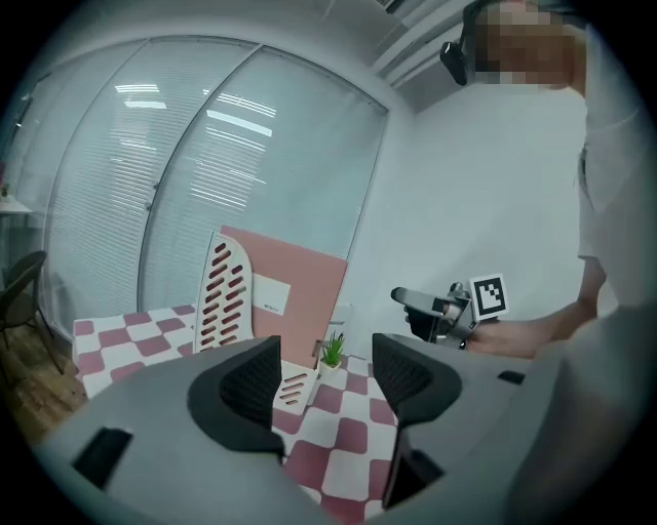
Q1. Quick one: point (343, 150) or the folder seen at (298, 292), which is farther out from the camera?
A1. point (343, 150)

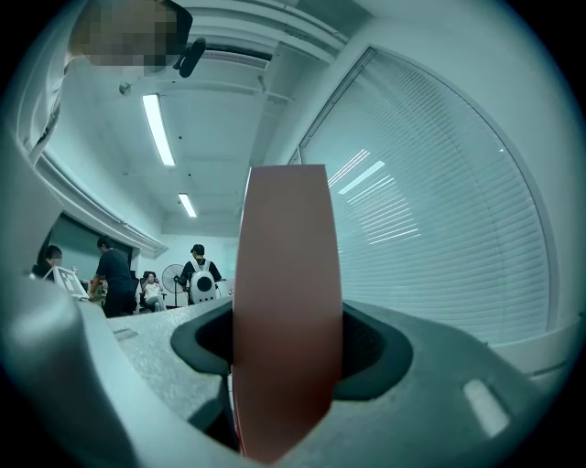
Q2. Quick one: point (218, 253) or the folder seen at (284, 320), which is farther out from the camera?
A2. point (218, 253)

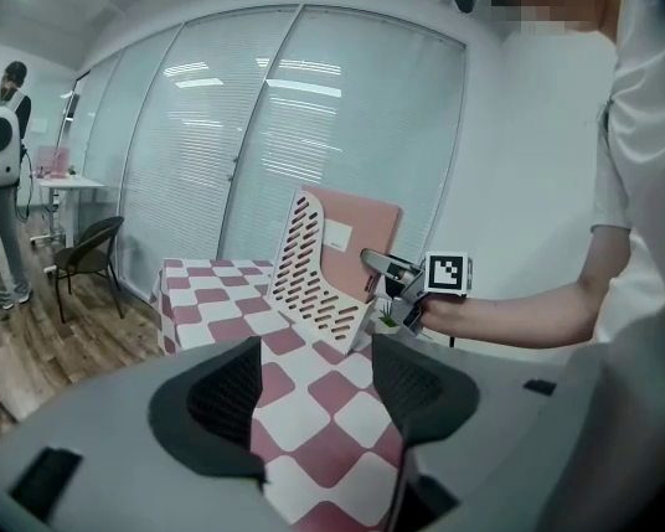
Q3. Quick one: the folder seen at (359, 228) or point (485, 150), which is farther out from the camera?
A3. point (485, 150)

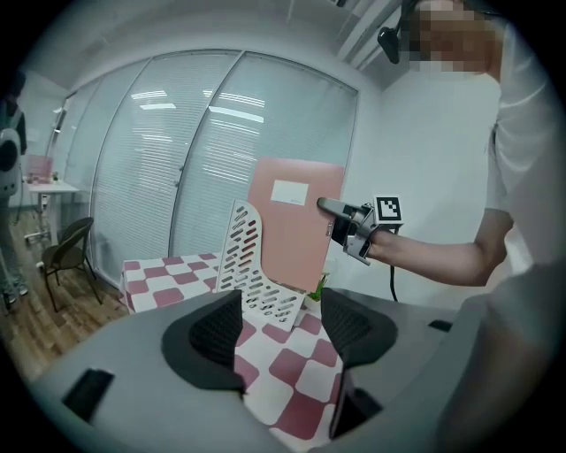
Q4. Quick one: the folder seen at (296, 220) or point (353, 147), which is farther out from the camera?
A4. point (353, 147)

